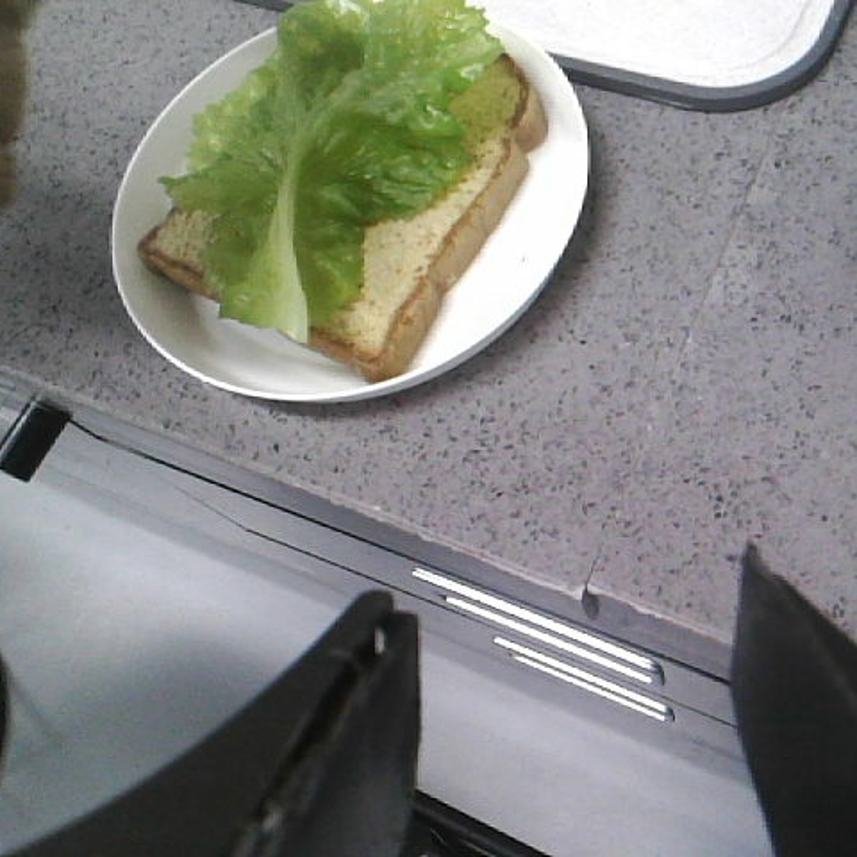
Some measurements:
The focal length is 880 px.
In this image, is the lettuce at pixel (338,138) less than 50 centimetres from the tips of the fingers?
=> Yes.
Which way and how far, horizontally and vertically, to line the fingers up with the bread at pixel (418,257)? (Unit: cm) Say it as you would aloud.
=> Left: five centimetres, up: one centimetre.
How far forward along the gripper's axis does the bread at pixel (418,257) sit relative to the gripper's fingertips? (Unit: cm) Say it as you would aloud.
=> Twenty-one centimetres.
